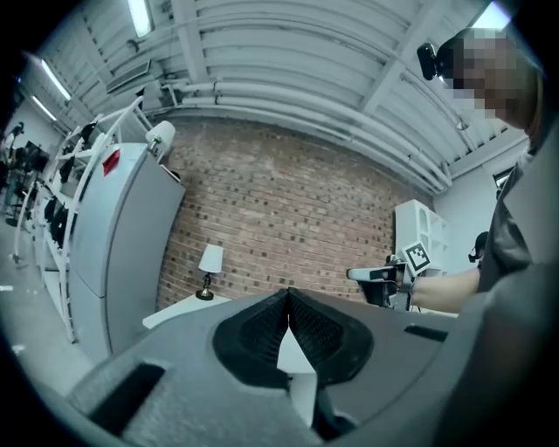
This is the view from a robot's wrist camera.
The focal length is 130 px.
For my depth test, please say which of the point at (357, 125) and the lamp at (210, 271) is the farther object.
the point at (357, 125)
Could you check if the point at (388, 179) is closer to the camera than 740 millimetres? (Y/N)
N
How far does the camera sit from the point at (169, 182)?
around 742 millimetres
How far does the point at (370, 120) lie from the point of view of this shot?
around 956 millimetres
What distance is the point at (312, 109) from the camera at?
around 1064 millimetres
